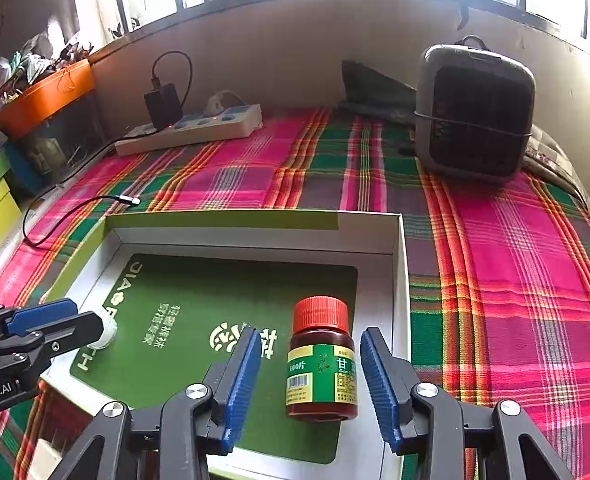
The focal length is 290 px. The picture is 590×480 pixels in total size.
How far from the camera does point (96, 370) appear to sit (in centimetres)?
14.6

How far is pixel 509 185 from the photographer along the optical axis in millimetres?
244

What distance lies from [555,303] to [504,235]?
7.3 cm

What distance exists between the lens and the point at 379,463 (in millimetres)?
98

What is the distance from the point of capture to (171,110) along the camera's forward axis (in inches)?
15.53

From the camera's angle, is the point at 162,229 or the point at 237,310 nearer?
the point at 237,310

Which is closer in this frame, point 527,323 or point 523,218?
point 527,323

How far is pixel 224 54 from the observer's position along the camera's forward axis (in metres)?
0.40

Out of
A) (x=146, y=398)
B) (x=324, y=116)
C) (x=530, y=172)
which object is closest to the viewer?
(x=146, y=398)

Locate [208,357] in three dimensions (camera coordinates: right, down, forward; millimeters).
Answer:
(-50, 66, 150)

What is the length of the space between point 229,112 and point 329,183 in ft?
0.77

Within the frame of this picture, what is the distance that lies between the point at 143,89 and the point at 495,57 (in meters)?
0.57

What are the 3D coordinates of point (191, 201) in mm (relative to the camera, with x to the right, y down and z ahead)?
(-102, -39, 271)

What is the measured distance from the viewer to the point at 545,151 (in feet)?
0.84

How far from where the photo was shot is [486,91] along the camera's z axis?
18.4cm

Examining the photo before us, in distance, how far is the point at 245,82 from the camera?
425 mm

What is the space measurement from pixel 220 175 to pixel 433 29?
35.9 cm
